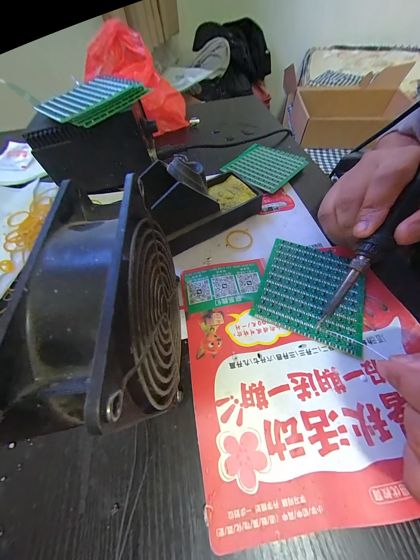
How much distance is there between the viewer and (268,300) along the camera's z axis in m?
0.187

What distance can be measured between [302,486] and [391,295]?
0.567 feet

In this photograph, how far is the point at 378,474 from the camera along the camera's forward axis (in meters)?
0.121

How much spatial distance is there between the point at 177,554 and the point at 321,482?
0.097m

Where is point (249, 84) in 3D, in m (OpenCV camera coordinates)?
(0.249, -1.226, 1.209)

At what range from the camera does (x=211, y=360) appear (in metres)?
0.164

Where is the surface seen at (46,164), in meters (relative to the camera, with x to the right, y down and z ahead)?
(-0.215, -0.153, 0.255)

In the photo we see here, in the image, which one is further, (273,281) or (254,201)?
(254,201)

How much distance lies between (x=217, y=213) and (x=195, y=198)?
0.113 feet

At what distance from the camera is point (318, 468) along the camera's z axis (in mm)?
128

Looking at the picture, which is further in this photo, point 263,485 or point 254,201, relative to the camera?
point 254,201

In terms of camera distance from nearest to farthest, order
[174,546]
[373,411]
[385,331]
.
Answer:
[174,546]
[373,411]
[385,331]

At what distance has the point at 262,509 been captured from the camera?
0.396ft

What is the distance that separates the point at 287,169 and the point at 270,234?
127mm

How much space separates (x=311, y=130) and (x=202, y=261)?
2.303 ft

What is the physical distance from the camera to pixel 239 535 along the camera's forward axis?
116mm

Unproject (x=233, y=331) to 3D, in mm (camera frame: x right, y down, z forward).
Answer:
(21, 47, 174)

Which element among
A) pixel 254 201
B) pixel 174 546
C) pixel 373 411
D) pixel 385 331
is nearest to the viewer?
pixel 174 546

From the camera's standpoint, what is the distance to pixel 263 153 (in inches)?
12.49

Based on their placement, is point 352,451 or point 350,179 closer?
point 352,451

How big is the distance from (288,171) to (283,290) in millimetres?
200

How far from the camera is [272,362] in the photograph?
0.160m

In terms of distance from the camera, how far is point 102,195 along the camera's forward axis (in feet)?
0.958
